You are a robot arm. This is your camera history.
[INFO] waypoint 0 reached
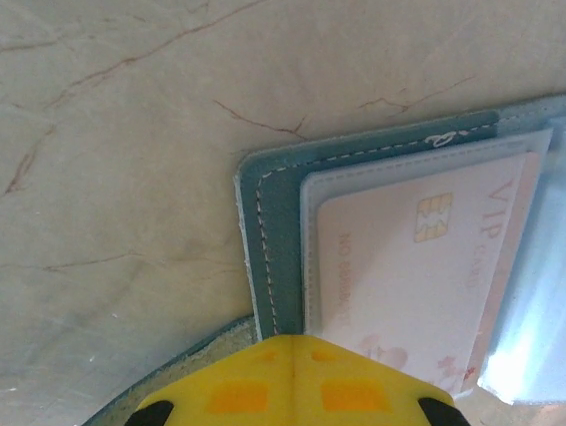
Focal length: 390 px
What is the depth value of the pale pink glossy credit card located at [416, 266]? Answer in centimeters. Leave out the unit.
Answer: 9.4
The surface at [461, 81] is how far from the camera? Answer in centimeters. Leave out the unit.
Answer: 8.1
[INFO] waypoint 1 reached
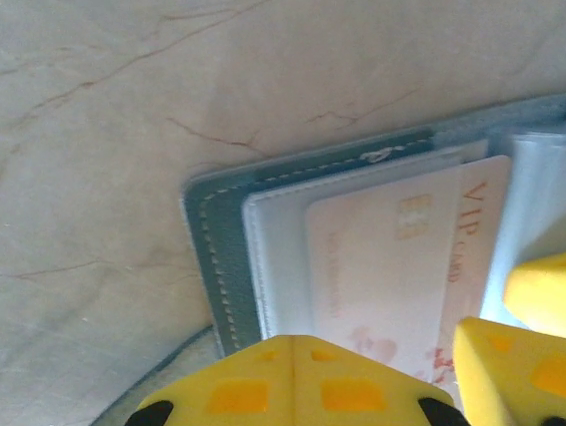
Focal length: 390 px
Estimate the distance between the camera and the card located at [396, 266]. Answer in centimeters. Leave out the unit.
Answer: 9.8
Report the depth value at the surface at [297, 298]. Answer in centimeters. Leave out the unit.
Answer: 9.2
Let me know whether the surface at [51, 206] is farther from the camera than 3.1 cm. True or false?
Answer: True
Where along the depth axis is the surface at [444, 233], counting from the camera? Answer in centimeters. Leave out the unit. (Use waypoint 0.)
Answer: 9.3
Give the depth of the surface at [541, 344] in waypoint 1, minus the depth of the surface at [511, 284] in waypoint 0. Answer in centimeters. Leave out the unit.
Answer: -4.1
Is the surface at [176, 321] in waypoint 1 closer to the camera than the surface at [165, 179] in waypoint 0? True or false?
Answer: False
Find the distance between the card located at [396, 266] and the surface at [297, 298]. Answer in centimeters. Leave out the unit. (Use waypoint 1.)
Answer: 2.7
